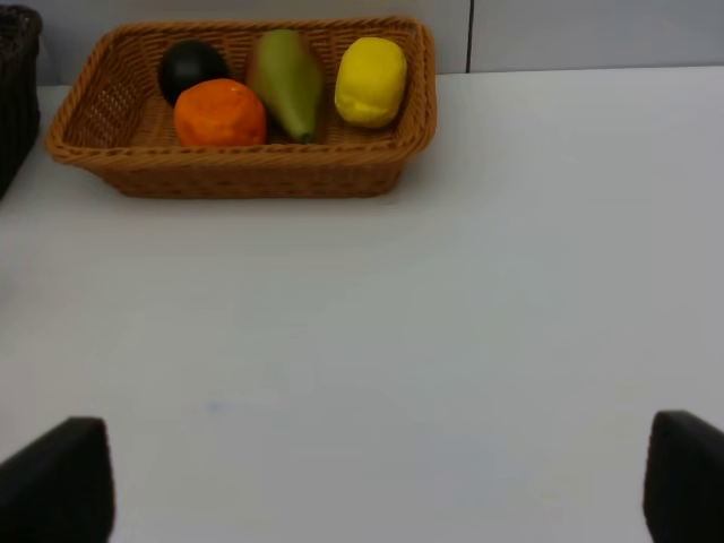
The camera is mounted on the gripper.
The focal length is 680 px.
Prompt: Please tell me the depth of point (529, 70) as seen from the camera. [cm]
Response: 66.1 cm.

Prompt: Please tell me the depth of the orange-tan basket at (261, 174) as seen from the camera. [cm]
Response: 51.9 cm.

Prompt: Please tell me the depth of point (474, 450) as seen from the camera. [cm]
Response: 40.2 cm.

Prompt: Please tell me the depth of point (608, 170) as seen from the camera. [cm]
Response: 56.1 cm.

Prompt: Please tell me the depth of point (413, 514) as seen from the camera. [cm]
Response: 37.9 cm.

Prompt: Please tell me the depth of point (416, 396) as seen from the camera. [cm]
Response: 42.9 cm.

